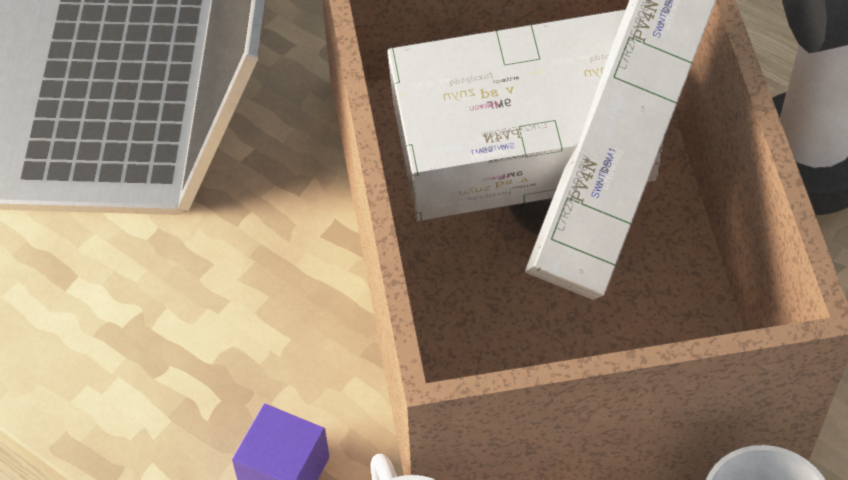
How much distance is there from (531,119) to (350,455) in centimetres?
25.3

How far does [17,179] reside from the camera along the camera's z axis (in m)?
1.22

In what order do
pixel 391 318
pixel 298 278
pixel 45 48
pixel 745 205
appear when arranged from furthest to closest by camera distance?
1. pixel 45 48
2. pixel 298 278
3. pixel 745 205
4. pixel 391 318

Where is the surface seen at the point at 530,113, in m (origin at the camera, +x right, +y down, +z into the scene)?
(0.066, -0.079, 1.042)

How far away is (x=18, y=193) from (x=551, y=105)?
411 mm

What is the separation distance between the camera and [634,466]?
3.441ft

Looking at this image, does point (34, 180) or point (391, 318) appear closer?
point (391, 318)

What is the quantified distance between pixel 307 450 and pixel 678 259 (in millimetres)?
305

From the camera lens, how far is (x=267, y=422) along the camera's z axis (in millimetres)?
1069

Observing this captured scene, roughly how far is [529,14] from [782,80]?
1064 millimetres

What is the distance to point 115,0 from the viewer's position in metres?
1.31

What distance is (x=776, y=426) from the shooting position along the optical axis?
1037mm

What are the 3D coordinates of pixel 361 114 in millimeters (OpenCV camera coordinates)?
(-39, -78, 1045)

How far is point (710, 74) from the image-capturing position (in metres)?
1.13

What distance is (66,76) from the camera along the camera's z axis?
1271 mm

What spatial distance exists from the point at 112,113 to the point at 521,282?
334 mm

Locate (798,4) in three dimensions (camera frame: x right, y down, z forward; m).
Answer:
(0.239, -0.150, 1.069)

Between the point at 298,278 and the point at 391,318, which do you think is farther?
the point at 298,278

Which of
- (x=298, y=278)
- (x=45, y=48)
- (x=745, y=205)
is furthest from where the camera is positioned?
(x=45, y=48)

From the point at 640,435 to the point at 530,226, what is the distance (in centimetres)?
20.1

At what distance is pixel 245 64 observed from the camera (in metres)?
1.06

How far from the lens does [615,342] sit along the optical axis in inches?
45.03
